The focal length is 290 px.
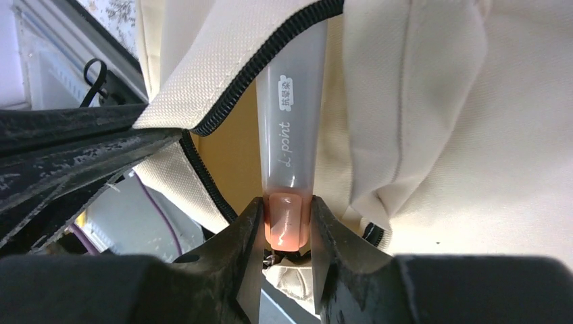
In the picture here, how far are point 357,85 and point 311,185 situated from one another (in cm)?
5.0

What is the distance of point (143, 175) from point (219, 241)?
0.068 metres

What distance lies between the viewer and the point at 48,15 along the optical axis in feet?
1.382

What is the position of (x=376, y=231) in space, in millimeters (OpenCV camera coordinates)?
(48, 36, 161)

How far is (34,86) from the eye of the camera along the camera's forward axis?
1.776 ft

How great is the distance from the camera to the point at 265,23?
0.277 feet

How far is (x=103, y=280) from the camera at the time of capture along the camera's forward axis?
0.032m

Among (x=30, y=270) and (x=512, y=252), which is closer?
(x=30, y=270)

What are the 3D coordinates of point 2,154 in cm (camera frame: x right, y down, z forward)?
(-7.9, -0.3, 7.9)

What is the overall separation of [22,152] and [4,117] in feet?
0.034

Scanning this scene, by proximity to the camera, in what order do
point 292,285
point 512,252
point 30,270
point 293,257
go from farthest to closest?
point 292,285
point 293,257
point 512,252
point 30,270

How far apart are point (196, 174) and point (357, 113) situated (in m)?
0.083

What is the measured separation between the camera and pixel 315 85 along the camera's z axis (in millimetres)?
101

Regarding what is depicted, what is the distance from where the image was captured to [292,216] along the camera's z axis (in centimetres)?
13.5

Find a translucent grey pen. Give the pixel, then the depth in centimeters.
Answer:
(290, 128), 11.1 centimeters

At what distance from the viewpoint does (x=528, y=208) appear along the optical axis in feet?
0.395

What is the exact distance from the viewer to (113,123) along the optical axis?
3.91 inches

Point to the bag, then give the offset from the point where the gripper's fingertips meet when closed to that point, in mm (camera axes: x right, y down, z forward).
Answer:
(419, 121), offset (48, -34, -44)
